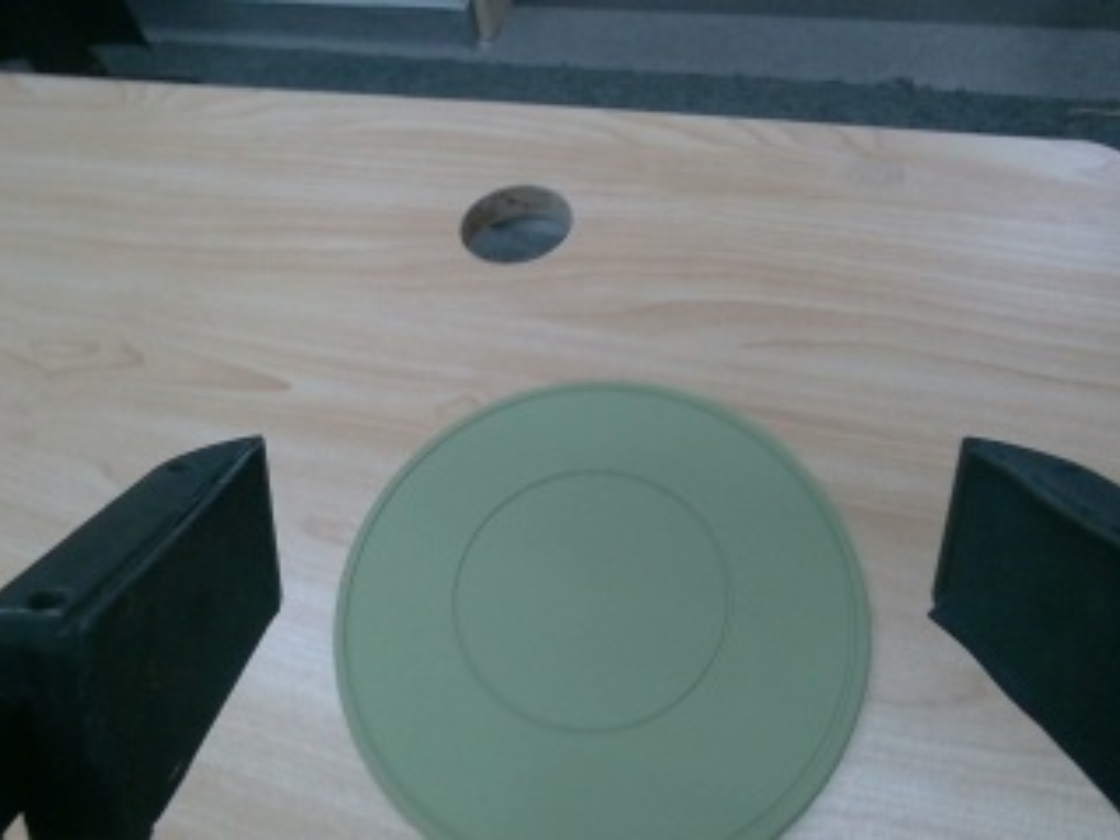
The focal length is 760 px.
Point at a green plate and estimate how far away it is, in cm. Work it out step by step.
Position in the image: (600, 621)
Edges: (341, 612), (866, 612)
Apparent size = 866 - 341 = 525 px
True size ≈ 15.7 cm
Depth = focal length * true size / apparent size = 760 * 15.7 / 525 = 22.7 cm
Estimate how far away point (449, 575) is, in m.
0.240
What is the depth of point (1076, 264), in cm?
28.2
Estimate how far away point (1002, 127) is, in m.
1.168
